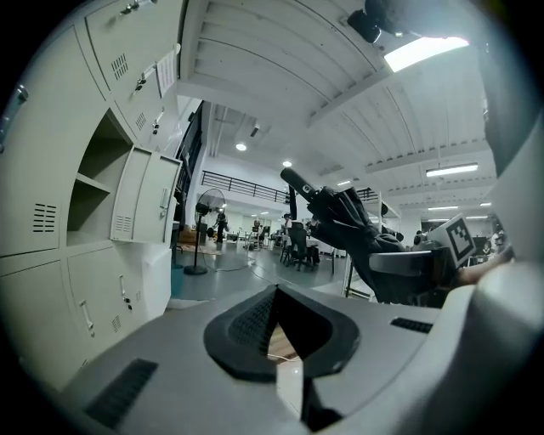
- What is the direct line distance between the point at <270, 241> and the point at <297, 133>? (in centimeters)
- They're about 400.9 cm apart.
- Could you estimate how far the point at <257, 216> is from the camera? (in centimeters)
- About 595.2 cm from the camera.
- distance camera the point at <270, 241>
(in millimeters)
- Depth: 5101 mm.
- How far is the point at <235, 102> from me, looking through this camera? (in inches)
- Roughly 52.2 in.
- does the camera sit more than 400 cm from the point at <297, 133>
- Nope
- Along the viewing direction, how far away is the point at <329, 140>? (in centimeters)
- Maybe 203.9 cm.
